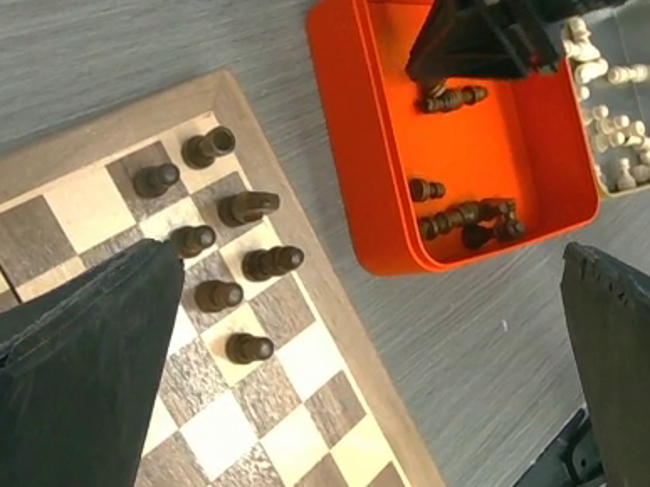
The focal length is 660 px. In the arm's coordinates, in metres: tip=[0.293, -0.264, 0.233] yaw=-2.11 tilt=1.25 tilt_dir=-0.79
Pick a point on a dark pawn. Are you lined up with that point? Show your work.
Dark pawn: pixel (261, 264)
Spot straight below the gripper: (101, 316)
Gap right in the picture ≈ 0.063 m
Gap up in the picture ≈ 0.026 m
Picture right, in the arm's axes = (cos(yaw), sin(yaw)) = (cos(-2.11), sin(-2.11)) = (-0.513, -0.858)
Picture up, in the arm's axes = (-sin(yaw), cos(yaw)) = (0.858, -0.513)
Move = gap right * picture right + gap up * picture up = 0.063 * (-0.513, -0.858) + 0.026 * (0.858, -0.513) = (-0.010, -0.067) m
Target = tip + move = (0.293, -0.264) + (-0.010, -0.067) = (0.283, -0.331) m
Distance to move = sqrt((-0.010)^2 + (-0.067)^2) = 0.068 m
Lined up (within 0.02 m)? 0.068 >= 0.02, so no
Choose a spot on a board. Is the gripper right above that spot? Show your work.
Board: pixel (288, 464)
Spot straight below the gripper: (101, 316)
Gap right in the picture ≈ 0.092 m
Gap up in the picture ≈ -0.070 m
Picture right, in the arm's axes = (cos(yaw), sin(yaw)) = (cos(-2.11), sin(-2.11)) = (-0.513, -0.858)
Picture up, in the arm's axes = (-sin(yaw), cos(yaw)) = (0.858, -0.513)
Move = gap right * picture right + gap up * picture up = 0.092 * (-0.513, -0.858) + (-0.070) * (0.858, -0.513) = (-0.107, -0.043) m
Target = tip + move = (0.293, -0.264) + (-0.107, -0.043) = (0.186, -0.307) m
Distance to move = sqrt((-0.107)^2 + (-0.043)^2) = 0.115 m
Lined up (within 0.02 m)? 0.115 >= 0.02, so no
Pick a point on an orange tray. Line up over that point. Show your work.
Orange tray: pixel (514, 145)
Spot straight below the gripper: (101, 316)
Gap right in the picture ≈ 0.294 m
Gap up in the picture ≈ 0.146 m
Picture right, in the arm's axes = (cos(yaw), sin(yaw)) = (cos(-2.11), sin(-2.11)) = (-0.513, -0.858)
Picture up, in the arm's axes = (-sin(yaw), cos(yaw)) = (0.858, -0.513)
Move = gap right * picture right + gap up * picture up = 0.294 * (-0.513, -0.858) + 0.146 * (0.858, -0.513) = (-0.026, -0.327) m
Target = tip + move = (0.293, -0.264) + (-0.026, -0.327) = (0.267, -0.591) m
Distance to move = sqrt((-0.026)^2 + (-0.327)^2) = 0.328 m
Lined up before moving (within 0.02 m)? 0.328 >= 0.02, so no
